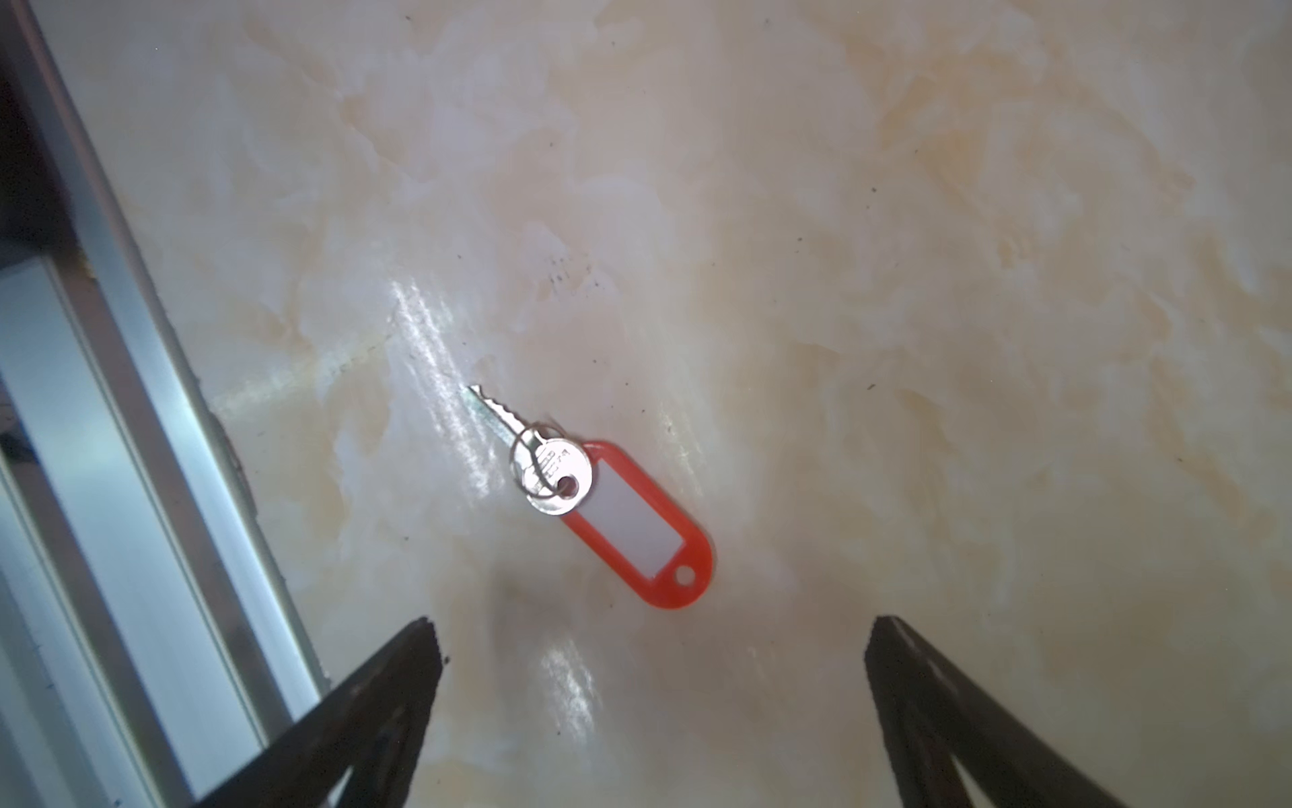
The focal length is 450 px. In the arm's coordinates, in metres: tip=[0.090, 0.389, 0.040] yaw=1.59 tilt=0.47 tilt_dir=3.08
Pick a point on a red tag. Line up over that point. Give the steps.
Red tag: at (640, 523)
Going straight down, the gripper lands at: (643, 589)
Gap right in the image ≈ -0.001 m
Gap up in the image ≈ 0.017 m
Image right, in the arm's axes = (cos(yaw), sin(yaw)) = (cos(1.59), sin(1.59)) = (-0.019, 1.000)
Image up, in the arm's axes = (-sin(yaw), cos(yaw)) = (-1.000, -0.019)
Move = gap right × image right + gap up × image up = -0.001 × (-0.019, 1.000) + 0.017 × (-1.000, -0.019) = (-0.017, -0.001) m
New position = tip + move = (0.090, 0.389) + (-0.017, -0.001) = (0.073, 0.388) m
Length of the move = √((-0.017)² + (-0.001)²) = 0.017 m
Lined up before the move (within 0.02 m)? 0.017 < 0.02, so yes
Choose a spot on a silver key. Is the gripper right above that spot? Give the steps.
Silver key: at (553, 473)
Going straight down, the gripper lands at: (643, 589)
Gap right in the image ≈ -0.022 m
Gap up in the image ≈ 0.029 m
Image right, in the arm's axes = (cos(yaw), sin(yaw)) = (cos(1.59), sin(1.59)) = (-0.019, 1.000)
Image up, in the arm's axes = (-sin(yaw), cos(yaw)) = (-1.000, -0.019)
Move = gap right × image right + gap up × image up = -0.022 × (-0.019, 1.000) + 0.029 × (-1.000, -0.019) = (-0.029, -0.023) m
New position = tip + move = (0.090, 0.389) + (-0.029, -0.023) = (0.061, 0.366) m
Length of the move = √((-0.029)² + (-0.023)²) = 0.037 m
Lined up (within 0.02 m)? 0.037 ≥ 0.02, so no
